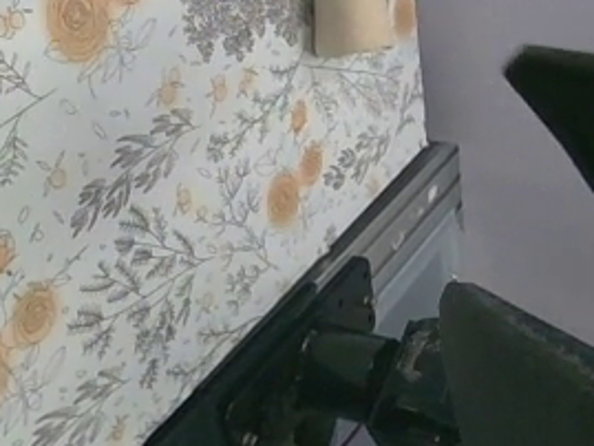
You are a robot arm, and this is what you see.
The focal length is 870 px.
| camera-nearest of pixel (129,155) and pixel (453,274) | pixel (129,155) |
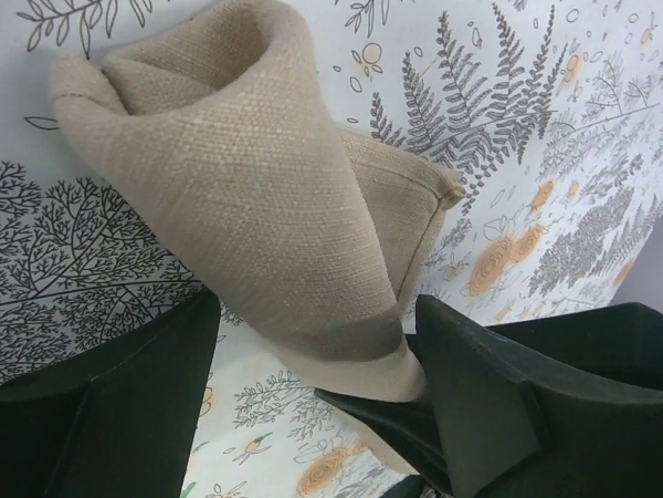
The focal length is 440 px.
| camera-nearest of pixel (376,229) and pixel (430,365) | pixel (430,365) |
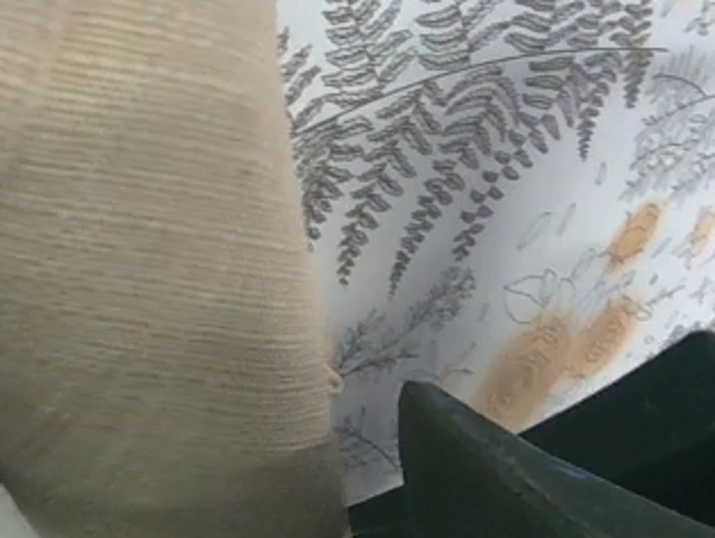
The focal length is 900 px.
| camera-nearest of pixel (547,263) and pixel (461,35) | pixel (461,35) |
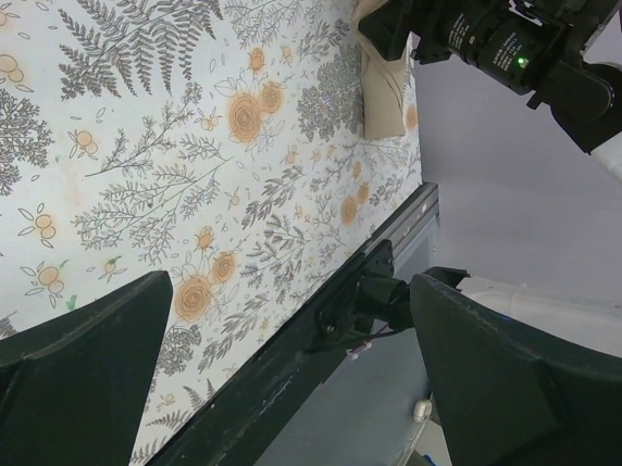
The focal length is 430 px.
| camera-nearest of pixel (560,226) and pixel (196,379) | pixel (196,379) |
